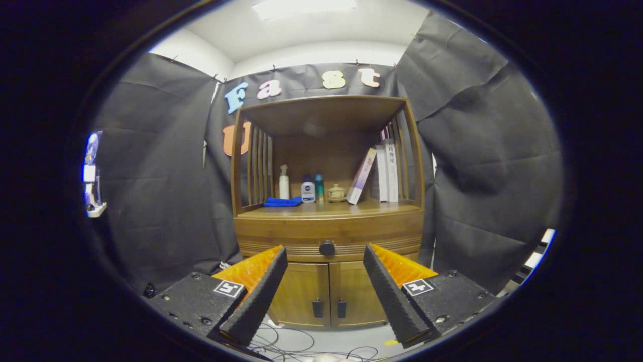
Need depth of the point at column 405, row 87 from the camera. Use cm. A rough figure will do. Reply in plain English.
The estimated depth of the point at column 405, row 87 from the camera is 101 cm.

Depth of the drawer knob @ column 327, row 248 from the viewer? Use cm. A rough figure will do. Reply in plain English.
The camera sees the drawer knob @ column 327, row 248 at a depth of 36 cm.

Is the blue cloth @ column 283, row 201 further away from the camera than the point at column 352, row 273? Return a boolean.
true

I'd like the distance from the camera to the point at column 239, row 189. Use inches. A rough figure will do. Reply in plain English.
The depth of the point at column 239, row 189 is 18 in.

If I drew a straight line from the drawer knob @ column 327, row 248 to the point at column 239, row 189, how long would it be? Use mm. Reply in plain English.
From the drawer knob @ column 327, row 248 to the point at column 239, row 189 it is 322 mm.

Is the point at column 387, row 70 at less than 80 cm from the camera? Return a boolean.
false

